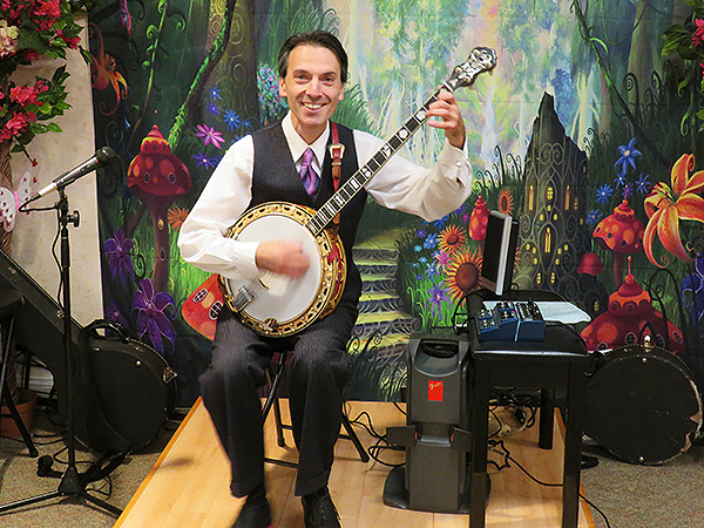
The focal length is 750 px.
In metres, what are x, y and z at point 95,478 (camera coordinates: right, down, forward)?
(-0.96, 0.80, 2.80)

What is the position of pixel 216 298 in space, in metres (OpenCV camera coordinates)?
(-0.62, 0.16, 3.39)

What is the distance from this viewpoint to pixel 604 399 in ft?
9.44

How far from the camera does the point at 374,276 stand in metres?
3.32

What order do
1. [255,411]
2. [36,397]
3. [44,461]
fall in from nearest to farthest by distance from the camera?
[255,411]
[44,461]
[36,397]

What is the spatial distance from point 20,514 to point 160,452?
2.01 feet

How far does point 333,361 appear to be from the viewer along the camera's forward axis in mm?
2357

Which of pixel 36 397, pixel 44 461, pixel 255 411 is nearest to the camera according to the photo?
pixel 255 411

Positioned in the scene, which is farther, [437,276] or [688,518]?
[437,276]

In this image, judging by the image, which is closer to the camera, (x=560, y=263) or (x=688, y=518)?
(x=688, y=518)

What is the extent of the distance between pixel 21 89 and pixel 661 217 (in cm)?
267

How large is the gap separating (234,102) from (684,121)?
1903 millimetres

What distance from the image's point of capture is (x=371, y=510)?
2.52m

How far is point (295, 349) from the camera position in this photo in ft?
8.04

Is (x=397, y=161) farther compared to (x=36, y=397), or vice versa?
(x=36, y=397)

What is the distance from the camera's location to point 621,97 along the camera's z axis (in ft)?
10.2

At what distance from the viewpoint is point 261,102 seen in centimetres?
321

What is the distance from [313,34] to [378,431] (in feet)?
5.31

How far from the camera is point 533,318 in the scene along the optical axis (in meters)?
2.34

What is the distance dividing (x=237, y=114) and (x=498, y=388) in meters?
1.67

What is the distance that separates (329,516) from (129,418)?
1.07 metres

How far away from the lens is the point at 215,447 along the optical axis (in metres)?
2.98

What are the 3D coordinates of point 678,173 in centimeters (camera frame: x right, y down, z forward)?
(138, -38, 315)
